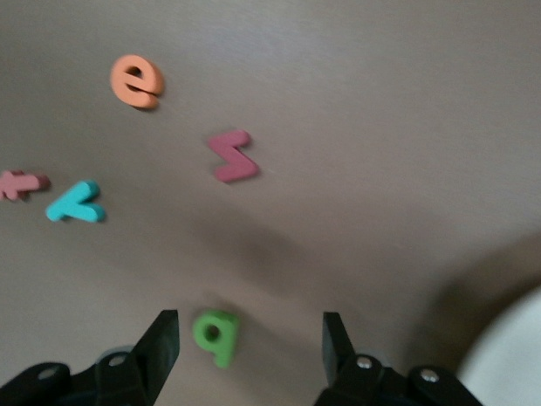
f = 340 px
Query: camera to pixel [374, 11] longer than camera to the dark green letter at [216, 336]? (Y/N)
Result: N.
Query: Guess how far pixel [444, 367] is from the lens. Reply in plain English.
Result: Roughly 18.7 cm from the viewpoint.
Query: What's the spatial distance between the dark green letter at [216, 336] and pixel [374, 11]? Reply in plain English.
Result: Around 19.9 cm.
